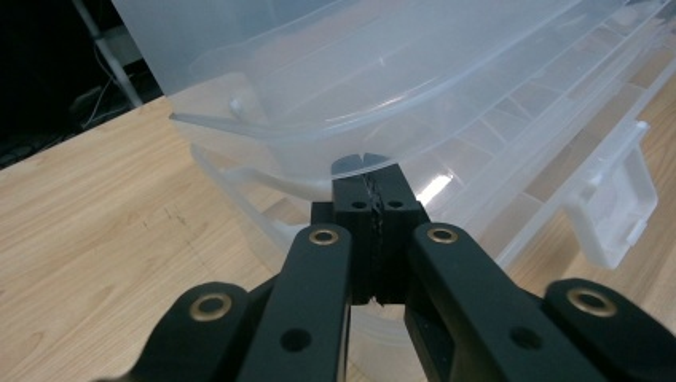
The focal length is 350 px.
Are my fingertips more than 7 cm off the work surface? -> Yep.
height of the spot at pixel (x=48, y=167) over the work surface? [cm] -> Approximately 0.0 cm.
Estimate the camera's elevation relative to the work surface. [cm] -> Approximately 22.7 cm.
